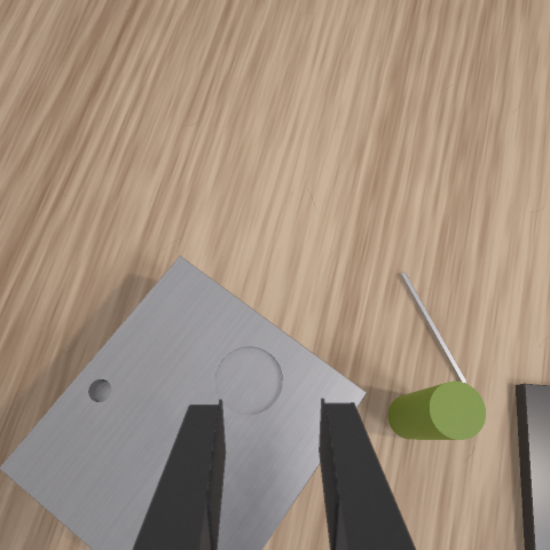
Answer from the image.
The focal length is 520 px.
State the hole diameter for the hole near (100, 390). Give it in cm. 1
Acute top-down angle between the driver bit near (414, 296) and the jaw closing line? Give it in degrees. 66
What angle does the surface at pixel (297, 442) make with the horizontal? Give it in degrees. 0
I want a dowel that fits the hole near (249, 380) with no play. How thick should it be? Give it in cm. 3
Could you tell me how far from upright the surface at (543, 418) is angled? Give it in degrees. 90
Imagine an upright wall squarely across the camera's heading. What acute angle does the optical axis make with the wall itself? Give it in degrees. 17
